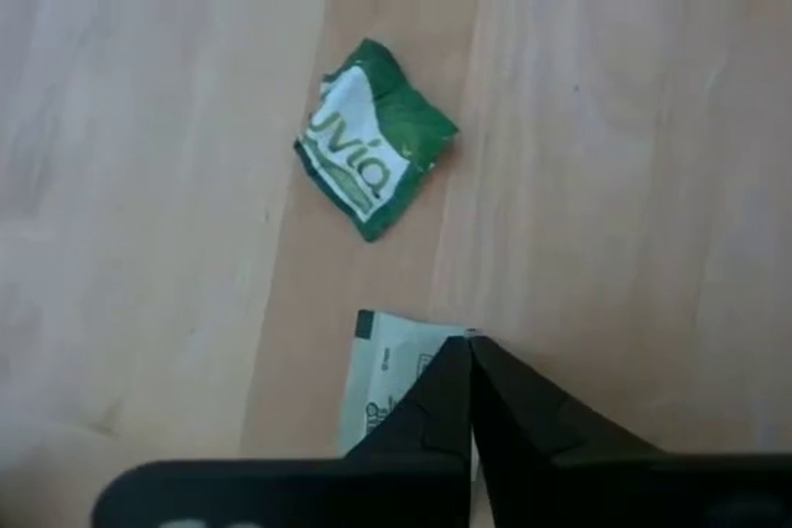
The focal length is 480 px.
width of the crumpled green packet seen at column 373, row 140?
around 1.3 inches
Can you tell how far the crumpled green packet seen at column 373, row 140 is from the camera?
around 4.4 inches
